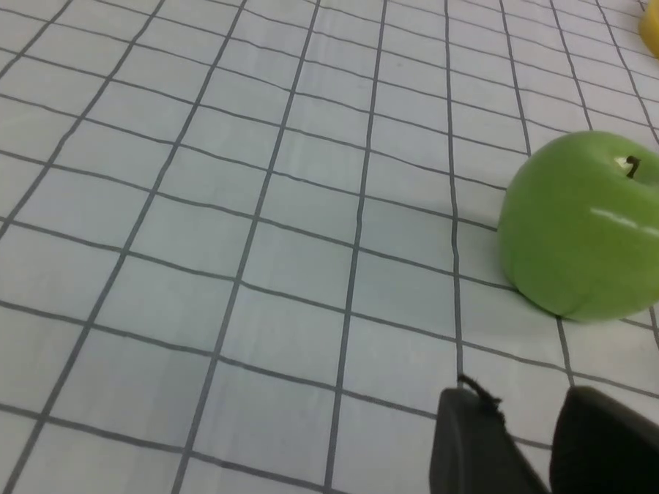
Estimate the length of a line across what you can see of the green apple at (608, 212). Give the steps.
Real span ≈ 7.9 cm
Endpoints: (552, 313), (645, 147)
Apparent span = √((645 − 552)² + (313 − 147)²) = 190 px
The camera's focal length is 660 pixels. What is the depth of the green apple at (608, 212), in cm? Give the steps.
Depth = focal length × real span ÷ apparent span = 660 × 7.9 ÷ 190 = 27.4 cm
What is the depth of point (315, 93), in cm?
38.4
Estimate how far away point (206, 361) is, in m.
0.241
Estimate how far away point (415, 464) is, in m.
0.230
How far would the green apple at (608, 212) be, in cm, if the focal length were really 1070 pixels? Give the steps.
Depth = focal length × real span ÷ apparent span = 1070 × 7.9 ÷ 190 = 44.5 cm
